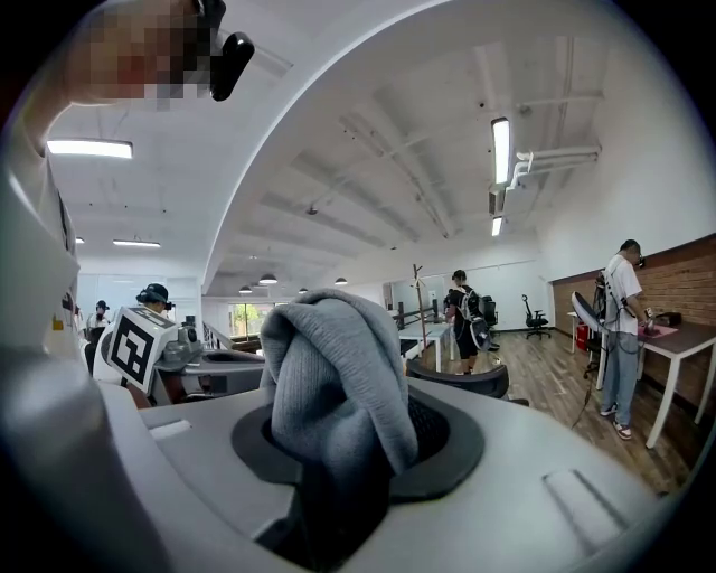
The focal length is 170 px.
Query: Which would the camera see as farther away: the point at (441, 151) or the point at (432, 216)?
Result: The point at (432, 216).
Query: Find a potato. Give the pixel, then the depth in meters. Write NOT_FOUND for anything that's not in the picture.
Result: NOT_FOUND
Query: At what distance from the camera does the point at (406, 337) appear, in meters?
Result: 2.62 m.
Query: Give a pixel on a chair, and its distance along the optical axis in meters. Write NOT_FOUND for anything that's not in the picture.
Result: (463, 381), 0.41 m
